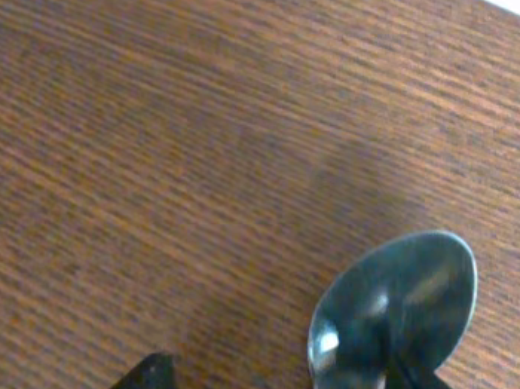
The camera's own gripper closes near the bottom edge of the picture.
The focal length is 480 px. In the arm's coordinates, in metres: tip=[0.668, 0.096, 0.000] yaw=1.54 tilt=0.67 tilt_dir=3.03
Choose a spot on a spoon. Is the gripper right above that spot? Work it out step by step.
Spoon: at (392, 309)
Where the gripper would land: (277, 374)
Gap right in the image ≈ 0.024 m
Gap up in the image ≈ 0.014 m
Image right, in the arm's axes = (cos(yaw), sin(yaw)) = (cos(1.54), sin(1.54)) = (0.031, 1.000)
Image up, in the arm's axes = (-sin(yaw), cos(yaw)) = (-1.000, 0.031)
Move = gap right × image right + gap up × image up = 0.024 × (0.031, 1.000) + 0.014 × (-1.000, 0.031) = (-0.013, 0.024) m
Target = tip + move = (0.668, 0.096) + (-0.013, 0.024) = (0.655, 0.120) m
Distance to move = √((-0.013)² + 0.024²) = 0.027 m
Lined up (within 0.02 m)? 0.027 ≥ 0.02, so no
